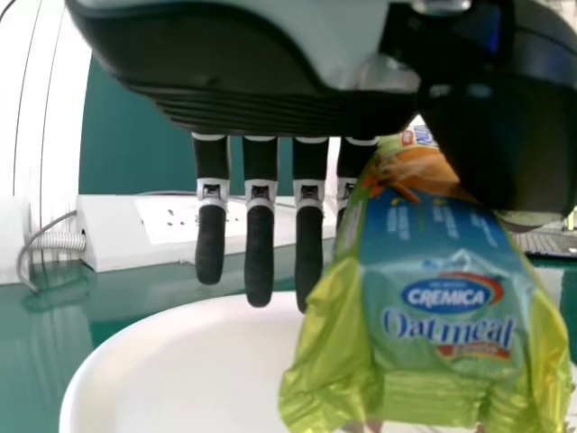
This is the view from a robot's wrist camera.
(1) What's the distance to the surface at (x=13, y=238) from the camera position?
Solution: 31 centimetres
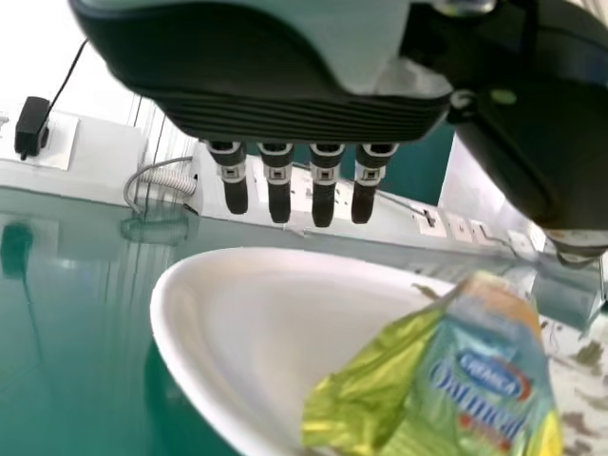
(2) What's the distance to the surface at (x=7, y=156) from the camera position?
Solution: 31 centimetres
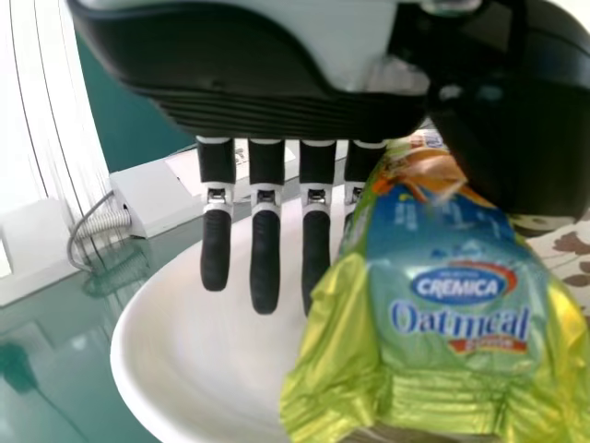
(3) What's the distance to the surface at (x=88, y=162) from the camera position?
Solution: 42 centimetres
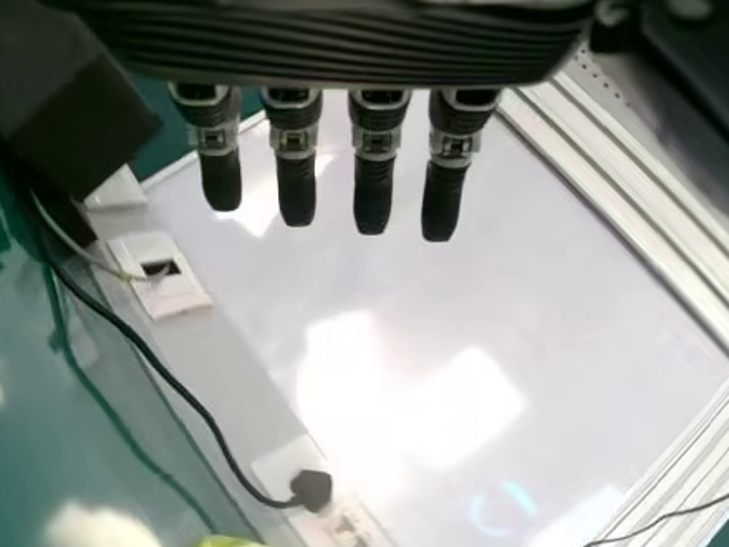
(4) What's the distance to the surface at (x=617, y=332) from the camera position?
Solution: 71 centimetres
